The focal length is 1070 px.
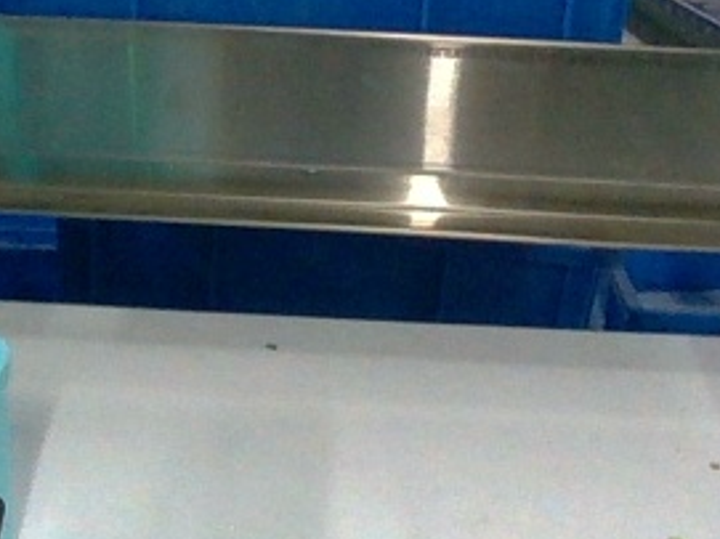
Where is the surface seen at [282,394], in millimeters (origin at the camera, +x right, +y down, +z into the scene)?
(-39, 64, 542)

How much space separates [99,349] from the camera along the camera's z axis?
0.570 metres

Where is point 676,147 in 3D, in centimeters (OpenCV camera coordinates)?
(14.9, -5.8, 50.5)

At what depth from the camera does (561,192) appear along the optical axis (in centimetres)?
51.9

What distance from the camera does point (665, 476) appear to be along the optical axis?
1.659ft

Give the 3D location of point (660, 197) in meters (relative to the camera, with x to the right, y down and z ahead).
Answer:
(0.145, -0.035, 0.517)

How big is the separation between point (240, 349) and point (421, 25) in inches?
7.78

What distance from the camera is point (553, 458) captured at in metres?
0.512

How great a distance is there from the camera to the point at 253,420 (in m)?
0.524

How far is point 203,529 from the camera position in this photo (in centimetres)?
46.1

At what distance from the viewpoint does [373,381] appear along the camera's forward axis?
55.7 cm

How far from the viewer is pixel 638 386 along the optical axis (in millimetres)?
567

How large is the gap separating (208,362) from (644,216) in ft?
0.771

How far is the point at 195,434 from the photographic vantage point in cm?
51.4
